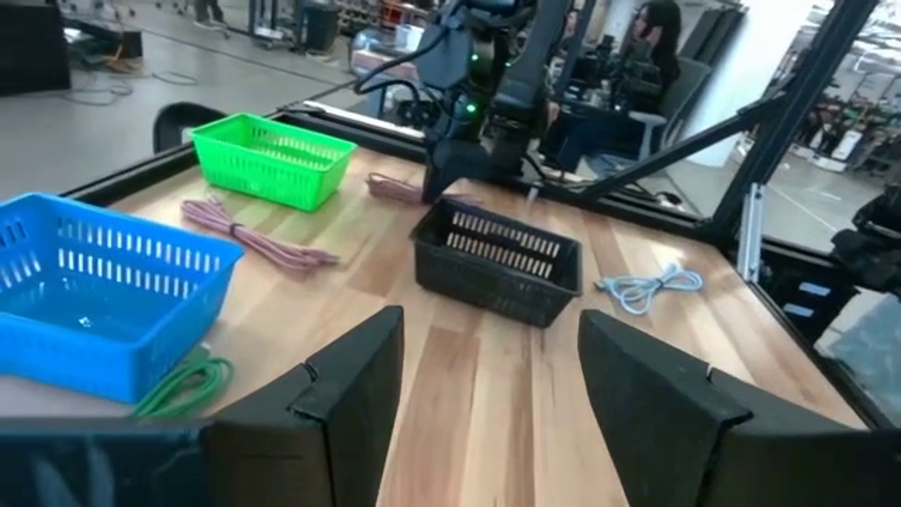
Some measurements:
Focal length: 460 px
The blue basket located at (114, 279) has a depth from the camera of 337 millimetres.
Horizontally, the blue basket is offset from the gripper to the left.
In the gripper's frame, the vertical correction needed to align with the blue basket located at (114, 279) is 75 millimetres down.
